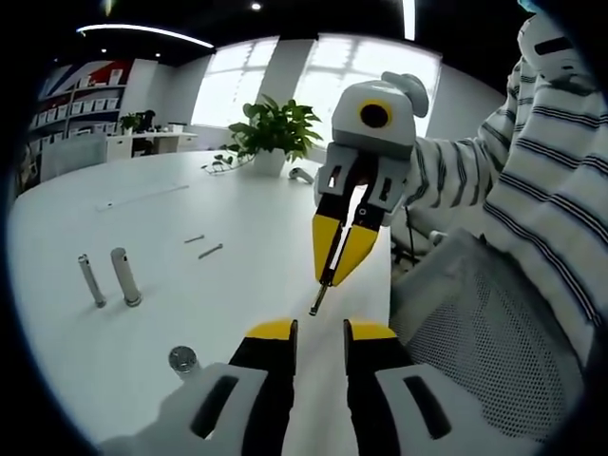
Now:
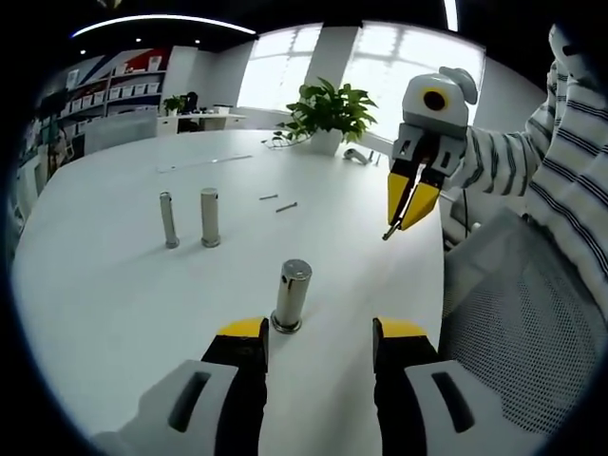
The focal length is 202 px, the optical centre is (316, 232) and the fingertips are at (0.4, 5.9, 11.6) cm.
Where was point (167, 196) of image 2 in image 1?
[85, 259]
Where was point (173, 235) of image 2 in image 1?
[99, 294]
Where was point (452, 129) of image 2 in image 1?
[395, 149]
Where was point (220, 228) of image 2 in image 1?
[140, 285]
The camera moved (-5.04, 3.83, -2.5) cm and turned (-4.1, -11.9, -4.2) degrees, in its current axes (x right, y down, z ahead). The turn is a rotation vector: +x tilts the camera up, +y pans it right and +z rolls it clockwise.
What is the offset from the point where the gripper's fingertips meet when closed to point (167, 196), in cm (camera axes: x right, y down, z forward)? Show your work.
In image 1: (85, 259)
Lens distortion: too large to triangulate
Depth ≈ 15.9 cm
Right of the camera ≈ -15.0 cm
Down from the camera ≈ -3.6 cm
Offset = (right, down, depth) - fingertips = (-15.0, -3.6, 15.9) - (0.4, 5.9, 11.6) = (-15.4, -9.5, 4.3) cm
Between the fingers? no
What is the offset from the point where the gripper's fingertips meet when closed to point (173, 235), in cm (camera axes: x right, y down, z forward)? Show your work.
In image 1: (99, 294)
Lens distortion: too large to triangulate
Depth ≈ 18.4 cm
Right of the camera ≈ -16.1 cm
Down from the camera ≈ 0.3 cm
Offset = (right, down, depth) - fingertips = (-16.1, 0.3, 18.4) - (0.4, 5.9, 11.6) = (-16.5, -5.6, 6.8) cm
Between the fingers? no
